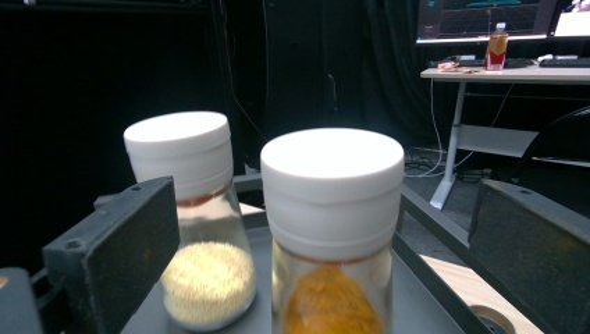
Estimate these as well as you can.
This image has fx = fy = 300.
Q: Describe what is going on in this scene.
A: Two clear containers with pale and orange-brown contents stand on a dark grey surface, with dark gripper jaws on either side. Behind them is a dim room with black curtains. On the right, a desk holds a bottle and other items, with screens above it.
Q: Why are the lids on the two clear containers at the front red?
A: The lids on those containers are white, not red.
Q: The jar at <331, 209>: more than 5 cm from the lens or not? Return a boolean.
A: true
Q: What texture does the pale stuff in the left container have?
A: Grainy, like small seeds
